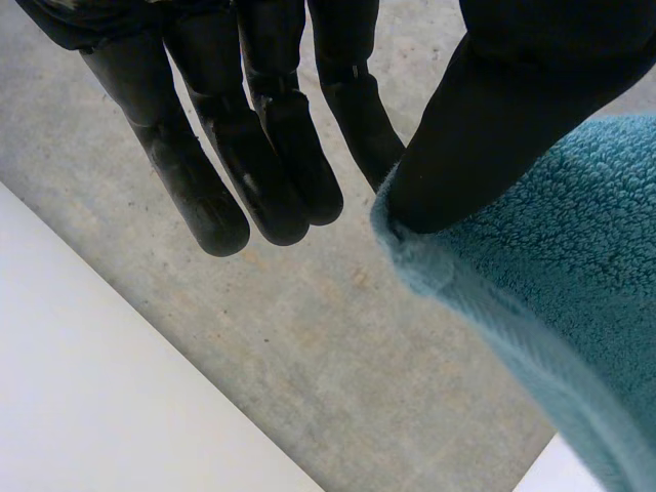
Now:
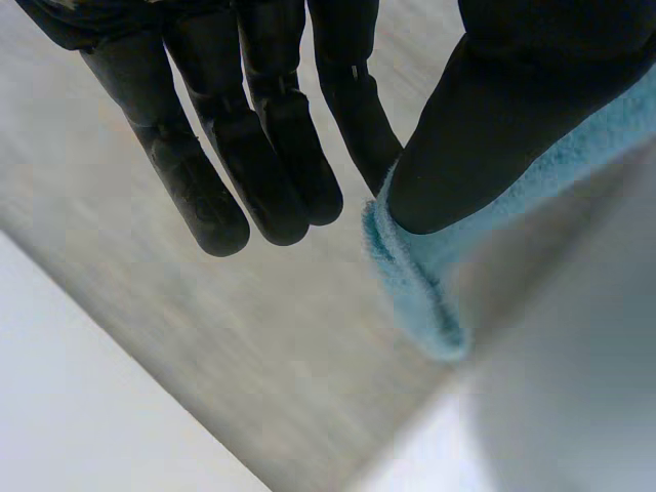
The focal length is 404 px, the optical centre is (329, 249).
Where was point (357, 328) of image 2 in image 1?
[442, 399]
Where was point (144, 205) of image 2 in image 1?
[262, 306]
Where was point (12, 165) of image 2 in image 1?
[162, 281]
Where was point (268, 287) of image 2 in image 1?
[365, 367]
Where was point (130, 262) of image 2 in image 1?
[254, 353]
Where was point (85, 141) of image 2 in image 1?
[215, 259]
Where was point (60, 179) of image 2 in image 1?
[198, 290]
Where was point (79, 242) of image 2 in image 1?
[214, 338]
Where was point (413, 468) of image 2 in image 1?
out of view
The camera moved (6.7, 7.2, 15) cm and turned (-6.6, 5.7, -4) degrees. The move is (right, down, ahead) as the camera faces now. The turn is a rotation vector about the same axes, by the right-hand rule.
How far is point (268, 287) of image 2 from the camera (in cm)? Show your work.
Same point in image 1: (365, 367)
Lens distortion: small
With the camera's turn undone = (365, 367) rotated by (6.6, -5.7, 4) degrees = (318, 318)
Shift in x = 318 − 268 = 50 px
Pixels from centre = 318 − 329 = -11 px
Depth = (focal length × move right − pixels from centre × move ahead) / shift = (404 × 6.7 − (-11) × 15) / 50 = (2706.8 − (-165)) / 50 = 2871.8 / 50 = 57.4 cm
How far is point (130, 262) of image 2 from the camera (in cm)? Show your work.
Same point in image 1: (254, 353)
Lens distortion: small
With the camera's turn undone = (254, 353) rotated by (6.6, -5.7, 4) degrees = (208, 300)
Shift in x = 208 − 130 = 78 px
Pixels from centre = 208 − 329 = -121 px
Depth = (focal length × move right − pixels from centre × move ahead) / shift = (404 × 6.7 − (-121) × 15) / 78 = (2706.8 − (-1815)) / 78 = 4521.8 / 78 = 58.0 cm
